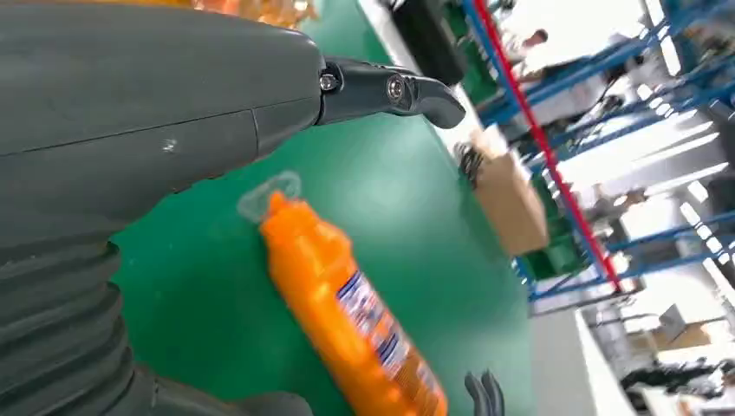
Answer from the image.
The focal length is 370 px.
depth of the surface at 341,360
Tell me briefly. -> Close to 0.34 m.
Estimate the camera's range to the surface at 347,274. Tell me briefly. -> Maybe 0.35 m.
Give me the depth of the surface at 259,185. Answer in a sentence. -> I'd say 0.39 m.
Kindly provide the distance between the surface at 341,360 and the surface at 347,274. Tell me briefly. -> 0.08 m
